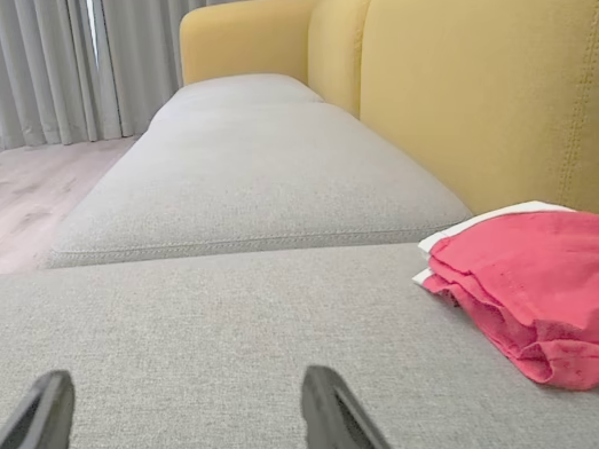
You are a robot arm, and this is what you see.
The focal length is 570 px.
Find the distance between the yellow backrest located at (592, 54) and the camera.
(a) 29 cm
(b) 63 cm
(b) 63 cm
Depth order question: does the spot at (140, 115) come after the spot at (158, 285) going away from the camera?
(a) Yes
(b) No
(a) Yes
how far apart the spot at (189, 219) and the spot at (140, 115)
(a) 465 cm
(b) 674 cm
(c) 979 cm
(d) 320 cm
(d) 320 cm
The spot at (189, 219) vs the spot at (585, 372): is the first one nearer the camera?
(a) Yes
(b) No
(b) No
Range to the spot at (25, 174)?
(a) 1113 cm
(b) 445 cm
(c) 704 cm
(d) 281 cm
(d) 281 cm
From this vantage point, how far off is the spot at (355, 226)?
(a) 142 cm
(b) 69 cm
(b) 69 cm
